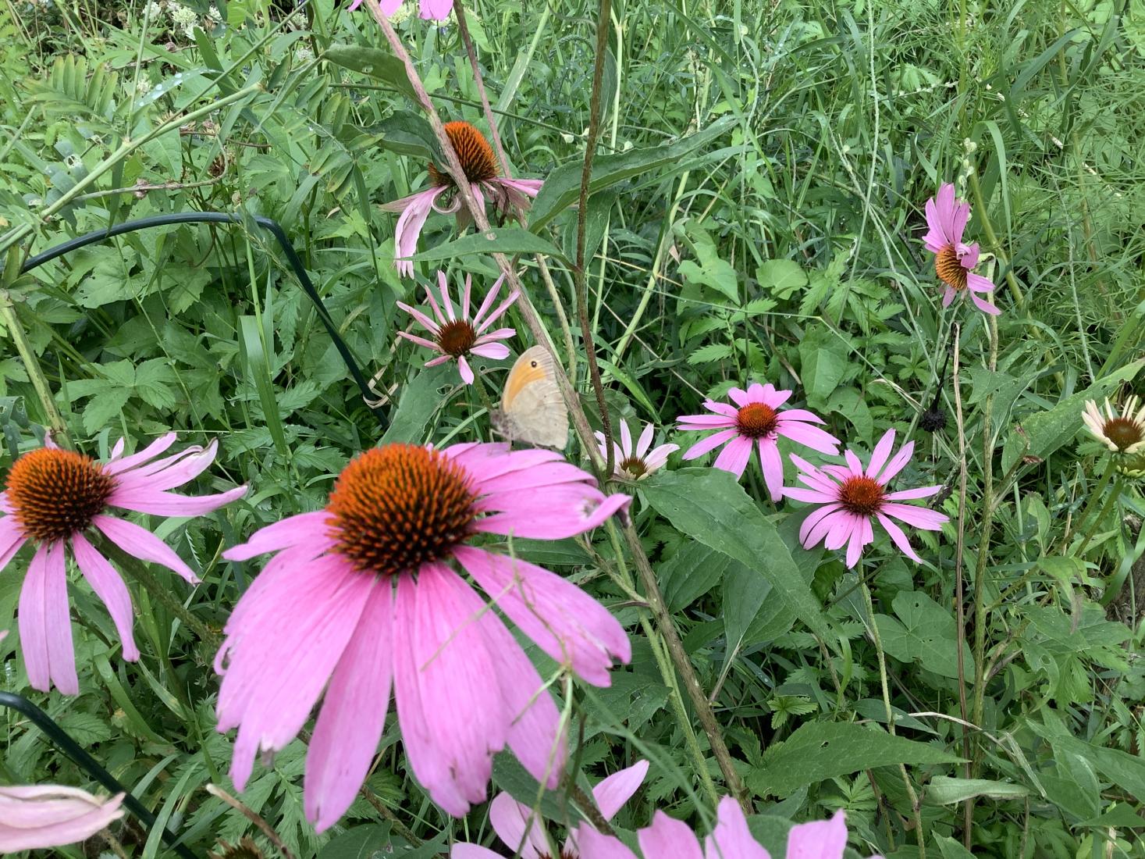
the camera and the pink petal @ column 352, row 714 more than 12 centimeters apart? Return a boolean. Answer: true
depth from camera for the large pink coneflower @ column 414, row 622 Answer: 18.9 centimeters
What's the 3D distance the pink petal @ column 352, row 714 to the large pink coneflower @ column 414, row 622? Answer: 2.2 centimeters
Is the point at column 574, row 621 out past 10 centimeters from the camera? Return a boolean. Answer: true
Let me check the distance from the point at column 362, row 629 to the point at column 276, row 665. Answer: 1.9 centimeters
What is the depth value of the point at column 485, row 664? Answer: 18.1 centimeters
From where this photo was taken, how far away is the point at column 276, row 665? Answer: 18.3 centimeters
